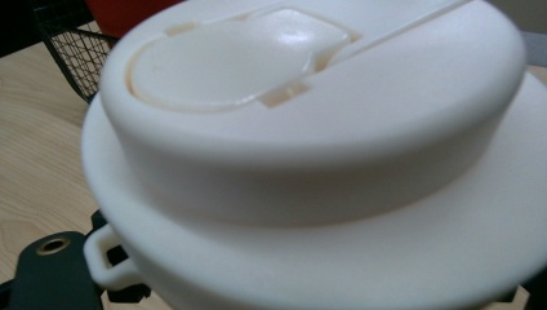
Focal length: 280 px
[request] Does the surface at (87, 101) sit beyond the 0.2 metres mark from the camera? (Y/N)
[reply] Y
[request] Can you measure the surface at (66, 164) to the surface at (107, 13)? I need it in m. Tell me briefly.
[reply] 0.148 metres or so.
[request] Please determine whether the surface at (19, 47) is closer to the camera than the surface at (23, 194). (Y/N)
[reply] N
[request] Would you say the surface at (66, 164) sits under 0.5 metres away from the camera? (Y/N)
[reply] Y
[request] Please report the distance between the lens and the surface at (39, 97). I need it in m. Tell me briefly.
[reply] The camera is 0.357 metres from the surface at (39, 97).
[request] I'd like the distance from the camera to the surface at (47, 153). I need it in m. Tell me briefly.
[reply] Looks like 0.284 metres.
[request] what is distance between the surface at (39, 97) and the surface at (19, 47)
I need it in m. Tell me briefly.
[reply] approx 0.256 metres
